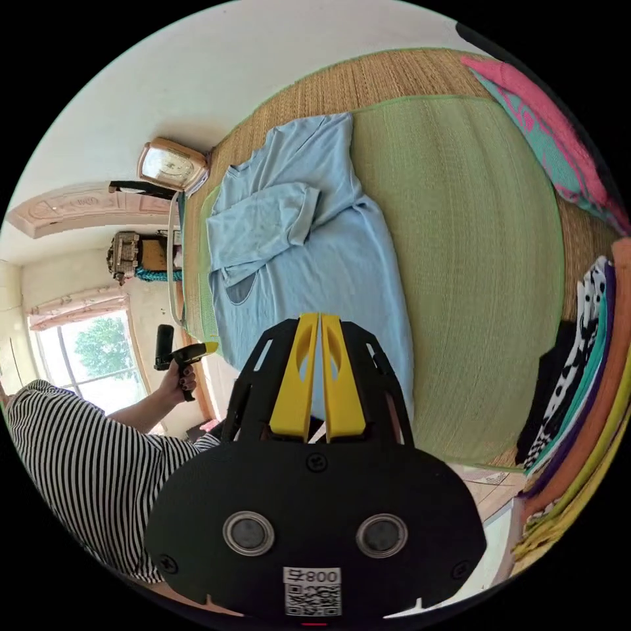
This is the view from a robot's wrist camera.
So which is further, the spot at pixel (275, 288) or the spot at pixel (193, 419)? Use a full sentence.

Comparing the spot at pixel (275, 288) with the spot at pixel (193, 419), the object at greater depth is the spot at pixel (193, 419).

Could you estimate how much farther the spot at pixel (202, 175) is from the camera than the spot at pixel (459, 347) (inches)? No need to be exact. Use a full sentence.

Behind the spot at pixel (459, 347), at a greater camera distance, sits the spot at pixel (202, 175), by 16 inches.

Tell me the distance from the viewpoint to the spot at pixel (394, 188). Use inches. No need to be exact. Use a full sentence.

Looking through the camera, the spot at pixel (394, 188) is about 10 inches away.

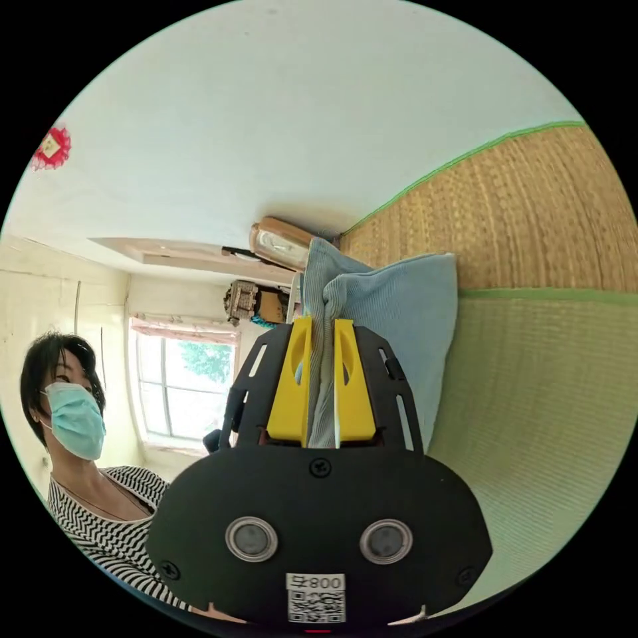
So which is further, the spot at pixel (360, 169) or the spot at pixel (266, 304)? Use a full sentence.

Comparing the spot at pixel (360, 169) with the spot at pixel (266, 304), the object at greater depth is the spot at pixel (266, 304).

Could you estimate how much farther the spot at pixel (161, 308) is from the camera than the spot at pixel (379, 387) (inches)? No need to be exact. Use a full sentence.

Behind the spot at pixel (379, 387), at a greater camera distance, sits the spot at pixel (161, 308), by 91 inches.

Tell me the distance from the viewpoint to the spot at pixel (409, 194). Use inches. No need to be exact. Use a full sentence.

Looking through the camera, the spot at pixel (409, 194) is about 16 inches away.

